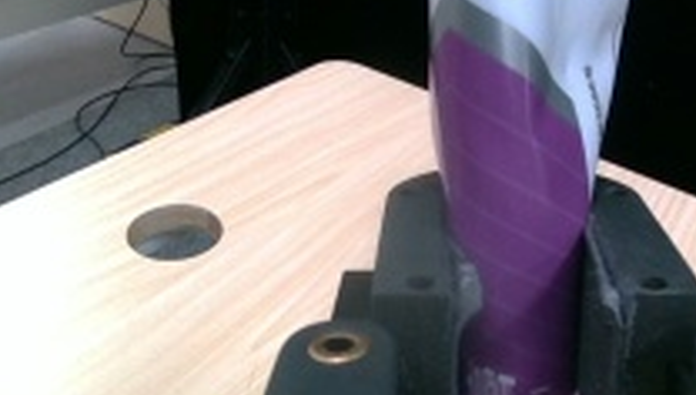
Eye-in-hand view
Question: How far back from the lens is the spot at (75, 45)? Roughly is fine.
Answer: 1.95 meters.

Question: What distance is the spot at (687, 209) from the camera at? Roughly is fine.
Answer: 0.46 meters.

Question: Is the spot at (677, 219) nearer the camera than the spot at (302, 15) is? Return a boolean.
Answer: True

